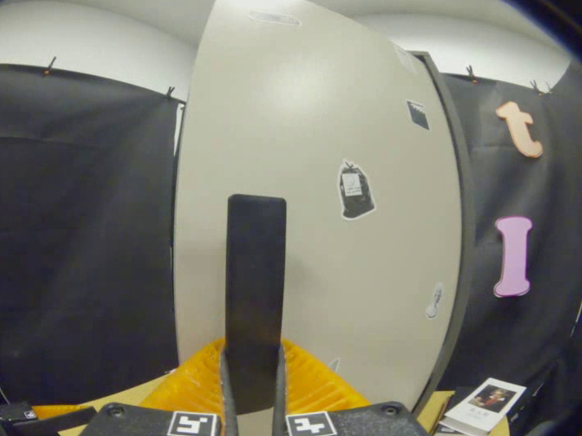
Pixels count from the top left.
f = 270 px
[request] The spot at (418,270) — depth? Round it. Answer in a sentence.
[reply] The range from the camera to the spot at (418,270) is 25 cm.
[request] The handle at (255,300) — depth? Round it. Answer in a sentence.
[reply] The range from the camera to the handle at (255,300) is 11 cm.
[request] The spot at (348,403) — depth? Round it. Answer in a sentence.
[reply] The range from the camera to the spot at (348,403) is 7 cm.
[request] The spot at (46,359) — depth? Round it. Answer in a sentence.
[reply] The range from the camera to the spot at (46,359) is 43 cm.
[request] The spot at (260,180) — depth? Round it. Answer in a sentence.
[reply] The range from the camera to the spot at (260,180) is 16 cm.
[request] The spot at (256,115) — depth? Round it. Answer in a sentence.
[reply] The range from the camera to the spot at (256,115) is 16 cm.
